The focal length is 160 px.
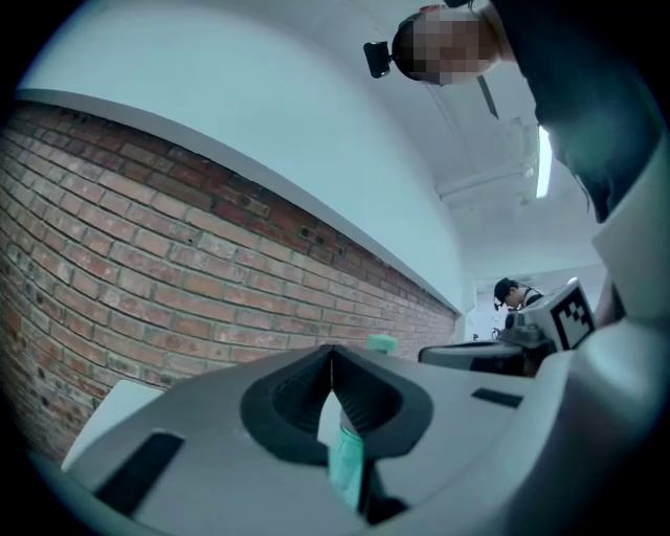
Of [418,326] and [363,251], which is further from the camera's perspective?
[418,326]

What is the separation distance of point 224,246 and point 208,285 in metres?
0.12

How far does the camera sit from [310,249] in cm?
59.9

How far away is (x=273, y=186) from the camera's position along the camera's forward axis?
0.45 m

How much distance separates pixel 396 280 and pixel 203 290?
100.3 centimetres

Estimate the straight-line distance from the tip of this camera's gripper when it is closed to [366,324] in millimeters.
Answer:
716

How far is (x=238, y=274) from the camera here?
426mm

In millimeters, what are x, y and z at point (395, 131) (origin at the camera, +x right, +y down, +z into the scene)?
(535, -1218, 1074)

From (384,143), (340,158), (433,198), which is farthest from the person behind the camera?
(433,198)

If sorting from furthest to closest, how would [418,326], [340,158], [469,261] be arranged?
[469,261]
[418,326]
[340,158]

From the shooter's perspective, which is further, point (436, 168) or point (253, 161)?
point (436, 168)

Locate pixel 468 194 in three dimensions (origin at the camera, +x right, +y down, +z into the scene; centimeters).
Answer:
(177.9, -100.0, 160.1)

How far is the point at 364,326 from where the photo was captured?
760 mm

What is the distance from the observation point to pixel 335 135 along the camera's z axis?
55.3 centimetres

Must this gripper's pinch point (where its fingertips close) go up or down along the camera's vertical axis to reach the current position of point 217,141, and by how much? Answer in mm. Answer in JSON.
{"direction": "up", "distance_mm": 383}

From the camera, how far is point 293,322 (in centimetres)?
52.4

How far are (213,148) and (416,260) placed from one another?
1070 millimetres

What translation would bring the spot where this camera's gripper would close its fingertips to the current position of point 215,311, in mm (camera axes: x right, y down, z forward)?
(-341, 65, 261)

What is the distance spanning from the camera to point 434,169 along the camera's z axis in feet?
5.55

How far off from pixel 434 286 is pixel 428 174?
1.39m

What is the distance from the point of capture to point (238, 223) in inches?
17.14

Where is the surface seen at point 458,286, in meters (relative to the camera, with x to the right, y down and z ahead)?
(1.736, 0.239, 1.878)

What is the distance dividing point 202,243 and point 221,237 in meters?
0.06

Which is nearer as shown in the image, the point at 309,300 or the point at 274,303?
the point at 274,303

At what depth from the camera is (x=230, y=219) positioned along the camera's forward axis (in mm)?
421

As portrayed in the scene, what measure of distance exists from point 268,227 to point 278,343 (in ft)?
1.28

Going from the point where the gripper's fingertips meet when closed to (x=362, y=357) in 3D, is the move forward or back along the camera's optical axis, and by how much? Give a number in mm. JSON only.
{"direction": "back", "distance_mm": 24}
